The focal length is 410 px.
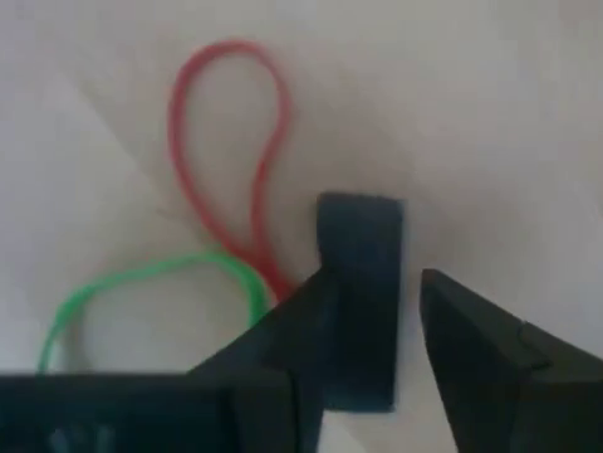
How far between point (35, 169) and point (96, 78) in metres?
0.025

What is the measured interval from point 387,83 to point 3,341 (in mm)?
111

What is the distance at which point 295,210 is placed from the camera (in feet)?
0.320

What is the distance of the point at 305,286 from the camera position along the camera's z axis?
0.299 feet

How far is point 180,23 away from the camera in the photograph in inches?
3.48

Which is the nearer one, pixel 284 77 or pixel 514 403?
pixel 514 403

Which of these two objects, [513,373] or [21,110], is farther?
[21,110]

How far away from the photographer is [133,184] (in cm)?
9.6

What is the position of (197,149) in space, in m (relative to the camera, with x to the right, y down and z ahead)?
(-0.023, -0.018, 0.094)

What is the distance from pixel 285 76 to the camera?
91 mm

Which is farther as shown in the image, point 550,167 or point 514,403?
point 550,167

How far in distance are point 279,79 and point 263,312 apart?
0.056m

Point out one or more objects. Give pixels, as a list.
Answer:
- green band (148, 296)
- red band (230, 139)
- dark band (359, 239)

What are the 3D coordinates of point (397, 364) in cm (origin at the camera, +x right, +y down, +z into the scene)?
(2.5, 3.5, 10.2)

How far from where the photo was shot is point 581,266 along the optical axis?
3.96 inches

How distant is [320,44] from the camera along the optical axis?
89 millimetres

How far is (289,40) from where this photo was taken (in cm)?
8.9
